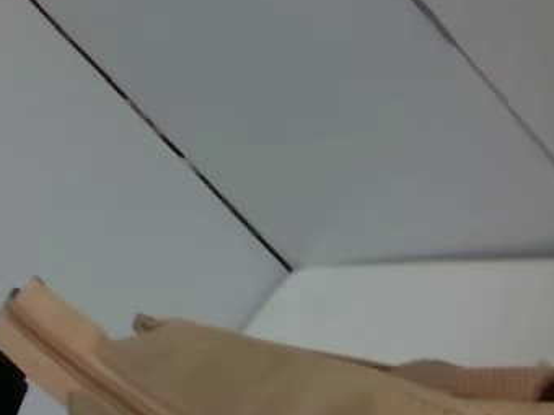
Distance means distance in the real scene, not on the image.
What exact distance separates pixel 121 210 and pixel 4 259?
4.50 inches

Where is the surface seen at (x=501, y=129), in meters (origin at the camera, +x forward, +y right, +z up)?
(0.595, 0.132, 0.047)

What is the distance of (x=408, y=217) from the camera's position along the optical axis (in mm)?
744

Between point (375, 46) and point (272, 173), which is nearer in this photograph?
point (375, 46)

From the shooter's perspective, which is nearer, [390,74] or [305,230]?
[390,74]

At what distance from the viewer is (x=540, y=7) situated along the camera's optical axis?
0.499 metres

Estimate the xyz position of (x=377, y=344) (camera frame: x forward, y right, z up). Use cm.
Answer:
(73.1, 7.2, -9.9)

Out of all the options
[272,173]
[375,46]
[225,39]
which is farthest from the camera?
[272,173]

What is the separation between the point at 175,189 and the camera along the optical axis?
0.916 metres

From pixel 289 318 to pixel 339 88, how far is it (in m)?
0.275

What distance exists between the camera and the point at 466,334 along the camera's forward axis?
0.659 m

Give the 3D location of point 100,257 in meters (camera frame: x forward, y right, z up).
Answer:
(0.879, -0.159, -0.046)

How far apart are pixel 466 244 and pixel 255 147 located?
0.194 m

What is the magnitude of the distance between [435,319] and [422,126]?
5.62 inches

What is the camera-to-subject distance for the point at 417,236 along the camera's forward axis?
758 mm

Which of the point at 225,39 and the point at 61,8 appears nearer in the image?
the point at 225,39

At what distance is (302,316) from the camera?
857 millimetres

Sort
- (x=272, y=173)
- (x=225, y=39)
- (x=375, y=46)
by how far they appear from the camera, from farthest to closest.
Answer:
1. (x=272, y=173)
2. (x=225, y=39)
3. (x=375, y=46)

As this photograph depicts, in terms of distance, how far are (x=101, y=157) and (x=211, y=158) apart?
100 millimetres

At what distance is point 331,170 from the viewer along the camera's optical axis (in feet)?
2.499

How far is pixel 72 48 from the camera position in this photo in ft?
2.881

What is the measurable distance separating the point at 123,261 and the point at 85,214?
5.5 centimetres

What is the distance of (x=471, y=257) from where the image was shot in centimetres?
73.1
